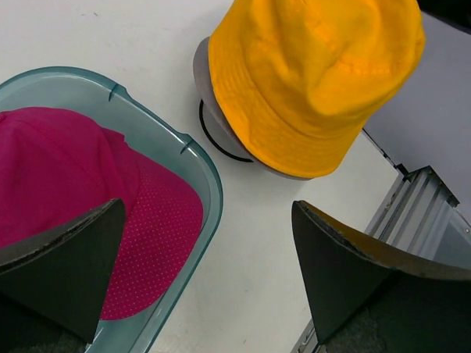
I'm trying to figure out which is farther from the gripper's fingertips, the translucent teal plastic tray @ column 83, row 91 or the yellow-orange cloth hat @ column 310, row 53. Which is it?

the translucent teal plastic tray

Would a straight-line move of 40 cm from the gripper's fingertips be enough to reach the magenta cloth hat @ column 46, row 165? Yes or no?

yes

